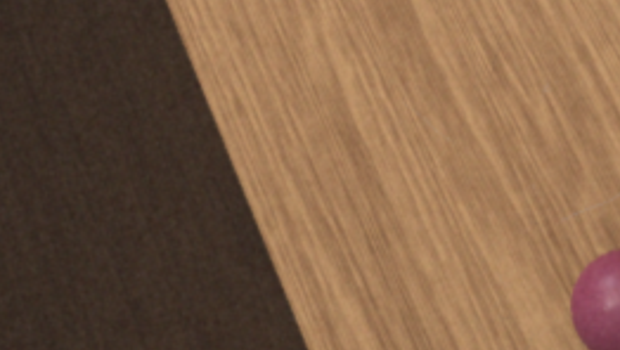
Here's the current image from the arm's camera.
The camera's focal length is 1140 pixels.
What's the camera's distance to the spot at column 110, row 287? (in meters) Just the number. 1.77
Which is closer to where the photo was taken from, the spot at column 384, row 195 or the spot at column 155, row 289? spot at column 384, row 195
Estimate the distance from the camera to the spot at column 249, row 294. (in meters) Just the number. 1.60
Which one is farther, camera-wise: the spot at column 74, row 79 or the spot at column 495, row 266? spot at column 74, row 79
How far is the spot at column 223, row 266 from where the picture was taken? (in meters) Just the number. 1.64
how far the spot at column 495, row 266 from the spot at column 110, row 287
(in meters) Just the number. 1.40
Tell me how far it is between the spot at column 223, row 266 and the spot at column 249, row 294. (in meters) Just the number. 0.06
